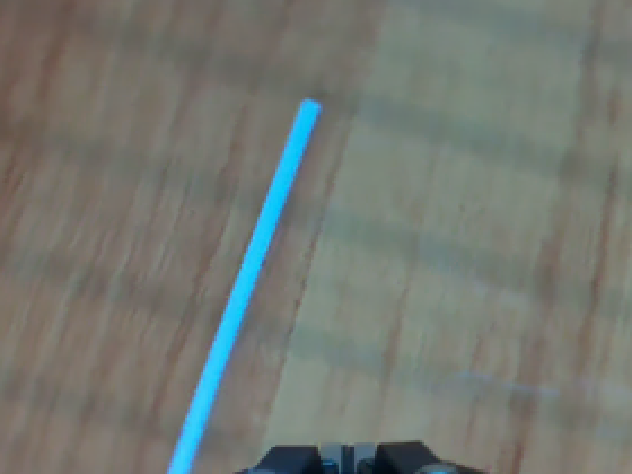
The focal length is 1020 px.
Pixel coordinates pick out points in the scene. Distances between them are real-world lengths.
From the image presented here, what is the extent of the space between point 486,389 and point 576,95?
0.333 ft

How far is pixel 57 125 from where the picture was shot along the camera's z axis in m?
0.338

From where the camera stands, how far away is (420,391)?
33.9 cm

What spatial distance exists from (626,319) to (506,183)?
0.196 feet

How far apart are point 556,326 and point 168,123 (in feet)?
0.475

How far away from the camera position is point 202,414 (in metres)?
0.343

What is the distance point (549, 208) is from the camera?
0.334 m

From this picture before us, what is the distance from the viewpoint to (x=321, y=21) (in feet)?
1.090

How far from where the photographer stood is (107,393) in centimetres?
34.3

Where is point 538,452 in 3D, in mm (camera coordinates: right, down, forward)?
(74, 72, 339)

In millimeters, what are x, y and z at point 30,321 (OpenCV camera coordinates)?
(-94, 28, 343)

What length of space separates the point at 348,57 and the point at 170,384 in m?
0.123

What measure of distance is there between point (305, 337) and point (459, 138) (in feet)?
0.273

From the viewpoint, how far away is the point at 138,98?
1.103ft

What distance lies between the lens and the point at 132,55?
0.335 meters

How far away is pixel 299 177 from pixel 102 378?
9.3 cm

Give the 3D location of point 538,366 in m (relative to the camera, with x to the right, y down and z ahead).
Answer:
(0.074, 0.043, 0.337)

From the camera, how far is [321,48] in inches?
13.11
